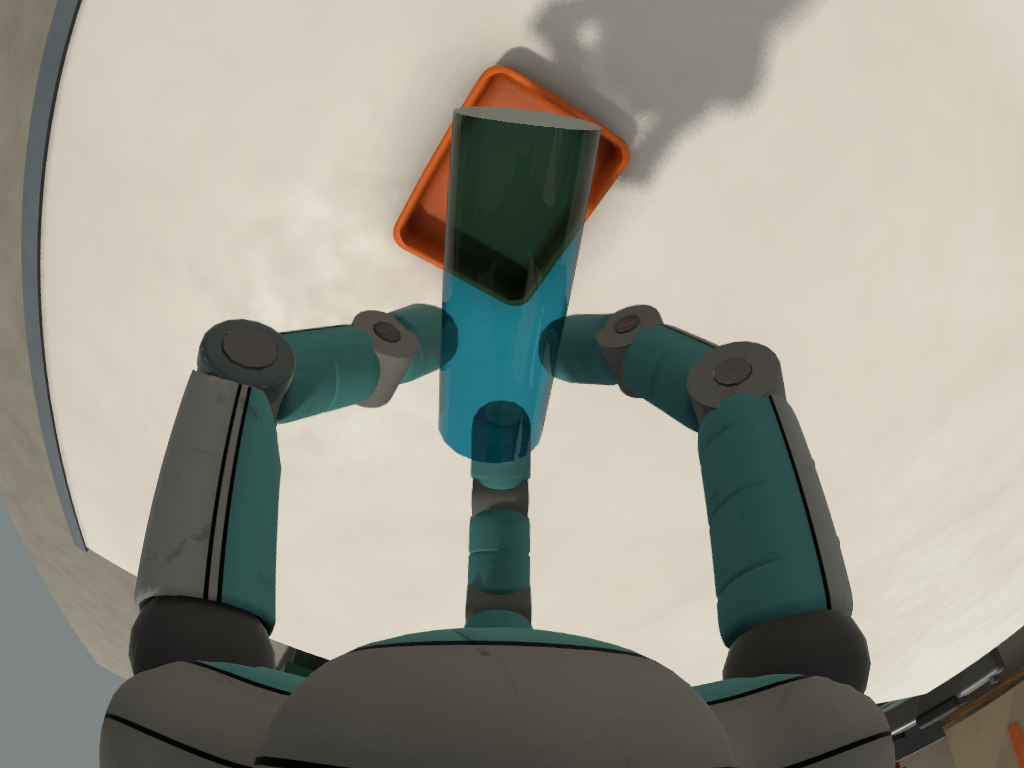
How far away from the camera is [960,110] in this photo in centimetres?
22.7

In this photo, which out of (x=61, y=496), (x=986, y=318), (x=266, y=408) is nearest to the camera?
(x=266, y=408)

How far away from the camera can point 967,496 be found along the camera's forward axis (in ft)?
1.718

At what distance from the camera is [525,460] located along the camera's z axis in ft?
0.550

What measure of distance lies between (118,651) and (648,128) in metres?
7.109

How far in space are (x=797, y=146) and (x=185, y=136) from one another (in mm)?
445

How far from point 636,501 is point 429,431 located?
0.226 meters

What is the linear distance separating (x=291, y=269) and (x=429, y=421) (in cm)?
17.5

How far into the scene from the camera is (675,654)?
74.1 cm

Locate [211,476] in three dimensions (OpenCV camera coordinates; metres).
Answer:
(-0.048, 0.015, 0.065)

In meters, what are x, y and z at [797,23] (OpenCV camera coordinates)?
(0.193, -0.244, 0.218)

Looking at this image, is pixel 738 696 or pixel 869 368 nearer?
pixel 738 696

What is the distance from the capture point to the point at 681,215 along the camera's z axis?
30.8 centimetres

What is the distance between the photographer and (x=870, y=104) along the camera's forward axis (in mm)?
243

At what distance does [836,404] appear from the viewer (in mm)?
406

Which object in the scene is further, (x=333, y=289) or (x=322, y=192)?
(x=333, y=289)

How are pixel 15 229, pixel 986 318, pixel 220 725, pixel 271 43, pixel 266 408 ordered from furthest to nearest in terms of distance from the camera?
pixel 15 229 > pixel 986 318 > pixel 271 43 > pixel 266 408 > pixel 220 725

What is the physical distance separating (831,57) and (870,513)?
1.878 ft

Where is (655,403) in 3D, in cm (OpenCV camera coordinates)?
(3.7, 0.5, 11.9)

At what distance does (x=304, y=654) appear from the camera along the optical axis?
257.1 cm

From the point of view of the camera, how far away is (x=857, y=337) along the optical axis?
14.21 inches

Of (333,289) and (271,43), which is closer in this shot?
(271,43)

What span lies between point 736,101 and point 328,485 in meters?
0.498
